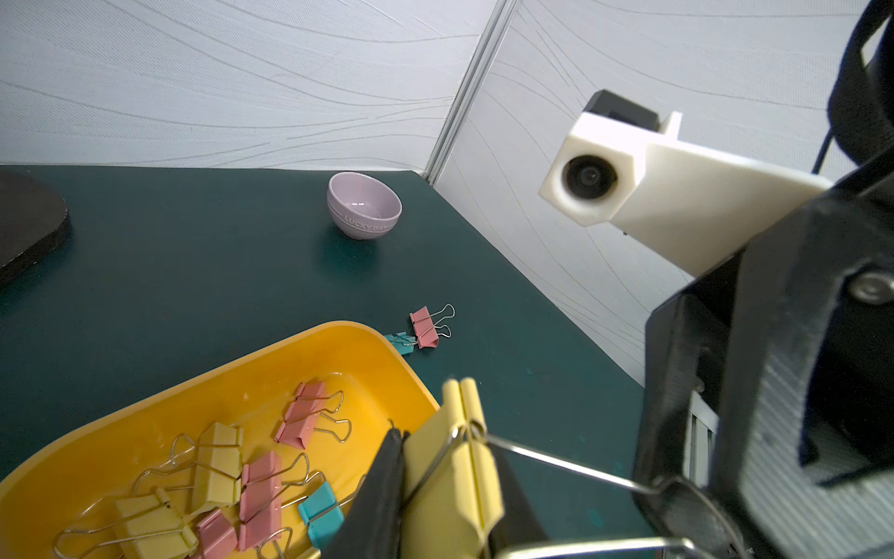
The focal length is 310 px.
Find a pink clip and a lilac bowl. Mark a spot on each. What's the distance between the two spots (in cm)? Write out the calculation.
Pink clip: pixel (215, 528), depth ≈ 20.1 cm
Lilac bowl: pixel (349, 191), depth ≈ 49.7 cm
Difference in the image plane ≈ 27.2 cm
Depth difference = 49.7 - 20.1 = 29.6 cm
Total distance = √(difference in the image plane² + depth difference²) = √(27.2² + 29.6²) = 40.2 cm
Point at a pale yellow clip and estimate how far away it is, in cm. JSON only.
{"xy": [451, 515], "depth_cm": 6.2}
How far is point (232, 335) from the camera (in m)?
0.307
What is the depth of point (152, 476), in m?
0.214
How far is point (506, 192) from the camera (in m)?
0.711
